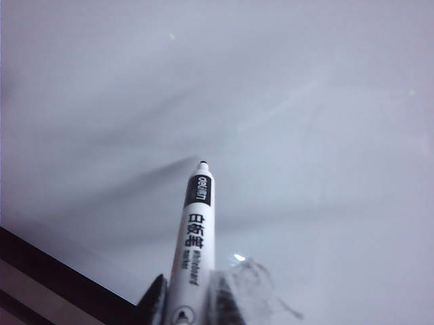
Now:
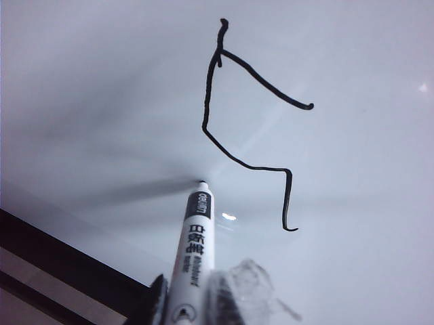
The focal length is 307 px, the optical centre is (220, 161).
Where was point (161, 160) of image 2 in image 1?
hidden
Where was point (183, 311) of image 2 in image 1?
on the gripper
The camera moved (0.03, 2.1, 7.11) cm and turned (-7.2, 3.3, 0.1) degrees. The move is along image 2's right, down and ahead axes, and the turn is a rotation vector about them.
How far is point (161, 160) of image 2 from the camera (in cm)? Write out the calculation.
Same point in image 1: hidden, so can't triangulate
Depth ~ 20.6 cm
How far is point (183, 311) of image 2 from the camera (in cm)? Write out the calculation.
Same point in image 1: it moves with the camera, so can't triangulate
Depth ~ 7.9 cm
